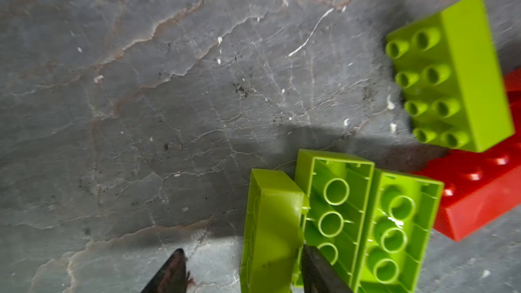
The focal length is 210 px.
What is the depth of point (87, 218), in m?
0.114
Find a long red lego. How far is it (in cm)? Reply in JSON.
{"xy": [492, 180], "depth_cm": 10.4}
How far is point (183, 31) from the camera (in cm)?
10.6
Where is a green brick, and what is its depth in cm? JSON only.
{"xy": [272, 244], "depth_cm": 9.4}
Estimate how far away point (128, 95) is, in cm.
10.7
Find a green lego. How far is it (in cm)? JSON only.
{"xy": [441, 51], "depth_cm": 9.4}
